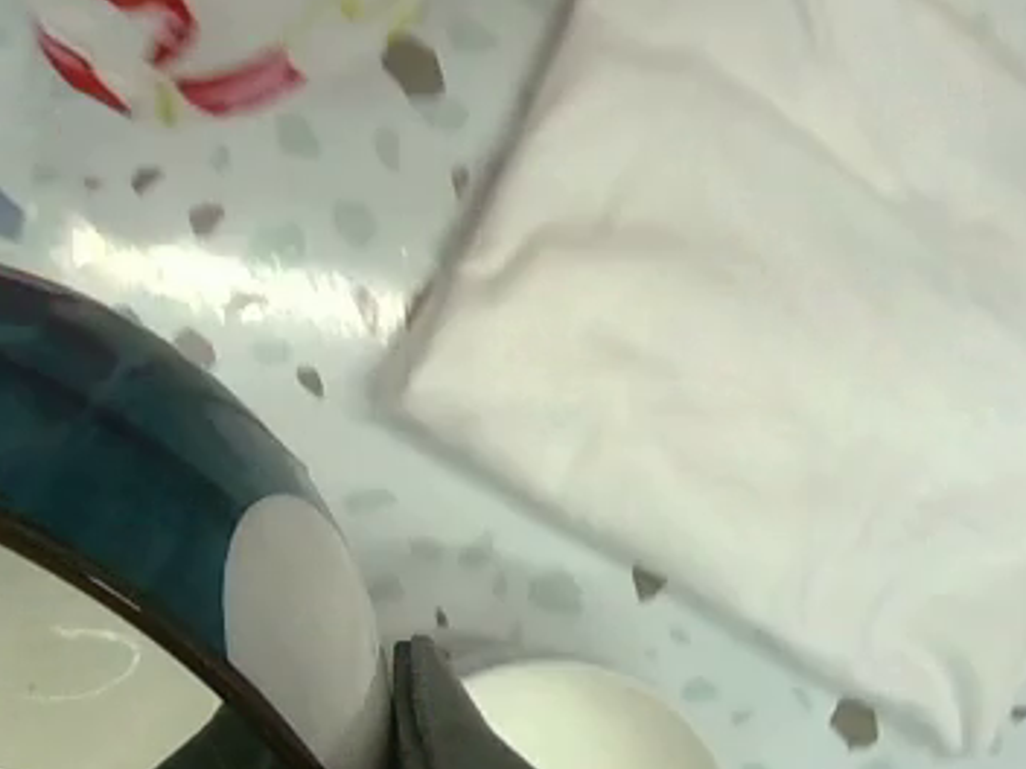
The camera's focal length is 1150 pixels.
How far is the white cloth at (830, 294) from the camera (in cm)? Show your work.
Real size ~ 19.9 cm
Edges: (660, 572), (983, 45)
Size in pixels = sqrt((983 - 660)**2 + (572 - 45)**2) = 618 px
Distance from the camera = focal length * real size / size in pixels = 1150 * 19.9 / 618 = 37.0 cm
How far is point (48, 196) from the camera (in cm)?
32.8
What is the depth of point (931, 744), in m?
0.41
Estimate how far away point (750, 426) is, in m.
0.35
